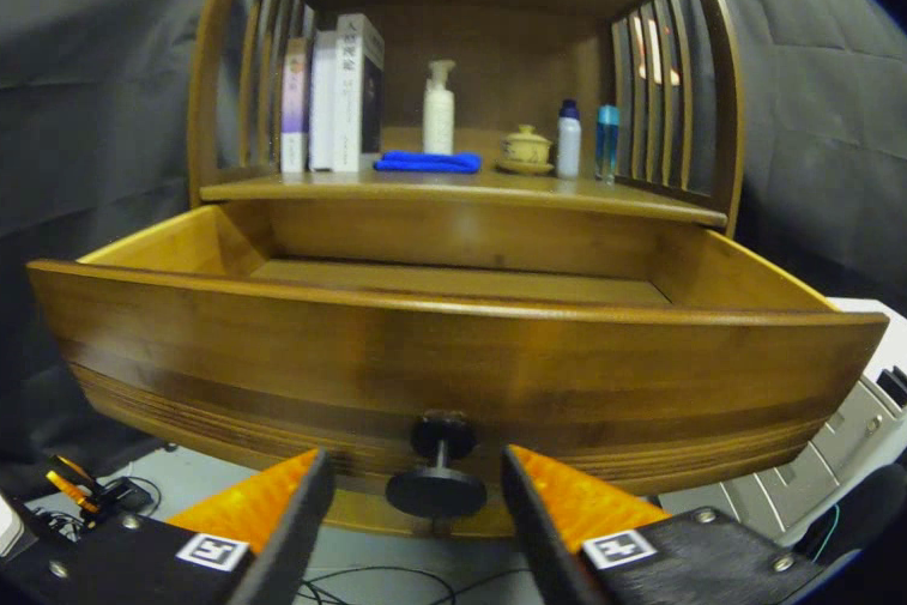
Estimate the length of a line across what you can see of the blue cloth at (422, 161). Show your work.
Actual span ≈ 14.1 cm
Opposite edges: (375, 161), (481, 163)
Span in pixels = √((481 - 375)² + (163 - 161)²) = 106 px
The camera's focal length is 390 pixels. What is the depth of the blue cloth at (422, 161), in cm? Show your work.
Depth = focal length · actual span / span in pixels = 390 · 14.1 / 106 = 51.9 cm
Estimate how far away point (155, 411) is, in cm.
19.0
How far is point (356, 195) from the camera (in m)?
0.33
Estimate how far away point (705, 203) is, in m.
0.33
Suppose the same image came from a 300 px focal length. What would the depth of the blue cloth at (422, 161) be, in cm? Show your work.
Depth = focal length · actual span / span in pixels = 300 · 14.1 / 106 = 39.9 cm
